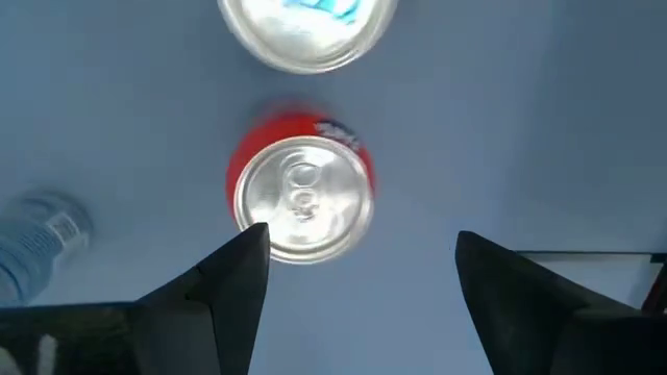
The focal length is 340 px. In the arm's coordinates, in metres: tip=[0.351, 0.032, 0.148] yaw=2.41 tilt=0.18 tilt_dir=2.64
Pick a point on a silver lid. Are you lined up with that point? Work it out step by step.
Silver lid: at (303, 198)
Spot straight below the gripper: (345, 203)
Gap right in the image ≈ -0.018 m
Gap up in the image ≈ 0.004 m
Image right, in the arm's axes = (cos(yaw), sin(yaw)) = (cos(2.41), sin(2.41)) = (-0.744, 0.668)
Image up, in the arm's axes = (-sin(yaw), cos(yaw)) = (-0.668, -0.744)
Move = gap right × image right + gap up × image up = -0.018 × (-0.744, 0.668) + 0.004 × (-0.668, -0.744) = (0.011, -0.015) m
New position = tip + move = (0.351, 0.032) + (0.011, -0.015) = (0.362, 0.017) m
Distance to move = √(0.011² + (-0.015)²) = 0.019 m
Lined up (within 0.02 m)? 0.019 < 0.02, so yes
